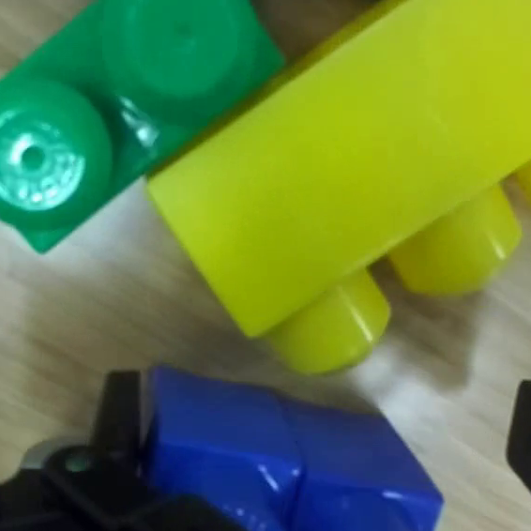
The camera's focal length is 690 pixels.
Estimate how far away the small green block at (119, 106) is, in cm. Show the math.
True size ≈ 3.2 cm
Endpoints: (59, 31), (164, 161)
Size in pixels = √((164 - 59)² + (161 - 31)²) = 167 px
Distance = focal length × true size / size in pixels = 690 × 3.2 / 167 = 13.2 cm
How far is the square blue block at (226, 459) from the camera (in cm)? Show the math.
True size ≈ 3.2 cm
Endpoints: (148, 442), (301, 476)
Size in pixels = √((301 - 148)² + (476 - 442)²) = 157 px
Distance = focal length × true size / size in pixels = 690 × 3.2 / 157 = 14.1 cm
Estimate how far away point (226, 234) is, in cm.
13.2
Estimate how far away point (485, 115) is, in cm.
12.8
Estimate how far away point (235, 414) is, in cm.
15.6
